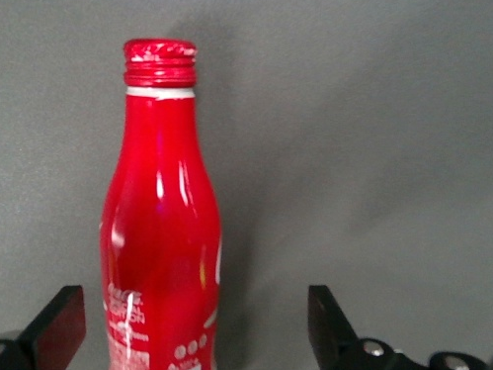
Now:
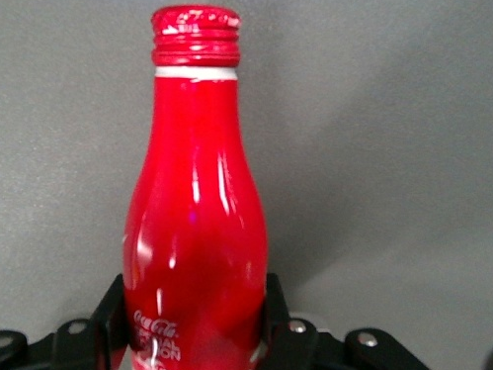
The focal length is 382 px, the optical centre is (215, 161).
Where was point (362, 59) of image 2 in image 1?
[298, 74]
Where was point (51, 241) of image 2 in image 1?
[36, 230]
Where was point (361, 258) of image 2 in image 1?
[302, 240]
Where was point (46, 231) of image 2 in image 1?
[31, 221]
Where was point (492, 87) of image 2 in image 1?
[405, 97]
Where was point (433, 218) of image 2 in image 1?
[360, 205]
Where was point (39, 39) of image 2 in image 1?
[23, 55]
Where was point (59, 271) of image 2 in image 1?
[43, 256]
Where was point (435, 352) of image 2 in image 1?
[365, 318]
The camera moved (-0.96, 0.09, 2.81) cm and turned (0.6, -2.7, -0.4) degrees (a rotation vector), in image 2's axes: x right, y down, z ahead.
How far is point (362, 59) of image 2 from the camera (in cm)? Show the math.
Match in image 1: (298, 74)
Lens distortion: small
With the camera's turn undone = (298, 74) rotated by (-0.6, 2.7, 0.4) degrees = (317, 78)
Parallax in x = 317 - 362 = -45 px
Pixels from centre = 317 - 215 = 102 px
Depth = (focal length * move right - pixels from centre * move ahead) / parallax = (382 * (-0.96) - 102 * 2.81) / (-45) = (-366.72 - 286.62) / (-45) = -653.34 / (-45) = 14.5 cm
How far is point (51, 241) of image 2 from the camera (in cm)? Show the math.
Match in image 1: (36, 230)
Lens distortion: small
With the camera's turn undone = (36, 230) rotated by (-0.6, 2.7, 0.4) degrees = (57, 232)
Parallax in y = 232 - 241 = -9 px, too small to triangulate
Depth ≈ 16.6 cm
